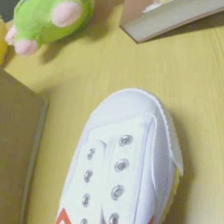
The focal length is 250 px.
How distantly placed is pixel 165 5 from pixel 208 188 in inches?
8.81

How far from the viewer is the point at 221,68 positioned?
238 millimetres

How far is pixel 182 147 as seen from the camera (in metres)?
0.212

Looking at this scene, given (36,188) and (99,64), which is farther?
(99,64)

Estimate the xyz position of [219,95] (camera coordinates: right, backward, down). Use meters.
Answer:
(0.100, -0.222, -0.020)

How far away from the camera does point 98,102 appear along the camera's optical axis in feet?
0.961

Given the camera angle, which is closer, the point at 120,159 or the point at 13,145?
the point at 120,159

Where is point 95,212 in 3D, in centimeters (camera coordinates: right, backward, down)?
(-1.1, -13.6, 6.7)

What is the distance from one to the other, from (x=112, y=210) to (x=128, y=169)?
2.8cm

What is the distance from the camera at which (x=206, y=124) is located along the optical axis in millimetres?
213

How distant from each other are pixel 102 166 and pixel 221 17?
25.9 centimetres

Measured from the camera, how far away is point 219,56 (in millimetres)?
248

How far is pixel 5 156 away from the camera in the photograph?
0.813 ft

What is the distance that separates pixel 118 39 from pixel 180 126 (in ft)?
0.610

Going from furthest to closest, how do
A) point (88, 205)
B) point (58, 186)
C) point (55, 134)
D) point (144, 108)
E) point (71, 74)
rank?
point (71, 74)
point (55, 134)
point (58, 186)
point (144, 108)
point (88, 205)

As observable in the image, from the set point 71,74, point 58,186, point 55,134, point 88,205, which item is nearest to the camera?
point 88,205

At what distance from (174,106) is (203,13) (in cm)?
13.3

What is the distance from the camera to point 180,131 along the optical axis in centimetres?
22.2

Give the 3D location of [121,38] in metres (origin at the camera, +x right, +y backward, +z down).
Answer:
(0.012, -0.342, -0.118)

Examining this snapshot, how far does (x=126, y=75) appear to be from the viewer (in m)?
0.295

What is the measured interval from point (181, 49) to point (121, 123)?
6.28 inches

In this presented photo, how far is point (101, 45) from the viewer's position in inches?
14.00

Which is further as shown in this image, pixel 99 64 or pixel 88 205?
pixel 99 64
